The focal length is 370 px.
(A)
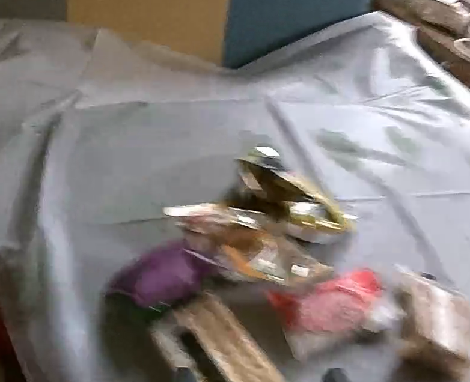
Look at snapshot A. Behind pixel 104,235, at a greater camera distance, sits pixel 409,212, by 7.2 centimeters.
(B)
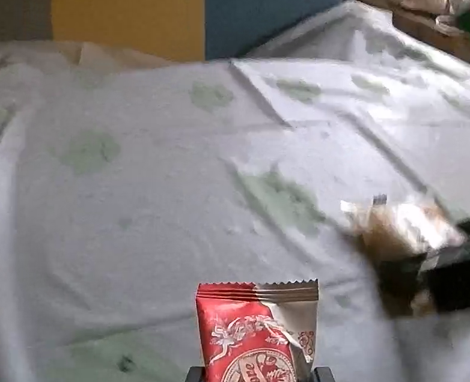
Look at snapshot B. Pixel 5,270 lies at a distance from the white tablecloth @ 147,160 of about 12.5 centimeters.
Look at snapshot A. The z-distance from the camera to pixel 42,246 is 23.7 centimeters.
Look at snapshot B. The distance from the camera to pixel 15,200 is 22.2 centimeters.
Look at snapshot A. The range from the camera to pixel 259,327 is 22.3 centimeters.
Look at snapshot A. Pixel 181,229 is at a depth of 25.2 centimeters.
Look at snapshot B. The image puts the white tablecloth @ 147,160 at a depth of 26.1 centimeters.
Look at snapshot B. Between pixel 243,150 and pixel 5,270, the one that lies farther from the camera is pixel 243,150.
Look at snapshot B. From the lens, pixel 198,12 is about 84.8 centimeters away.
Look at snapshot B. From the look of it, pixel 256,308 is 11.4 centimeters from the camera.
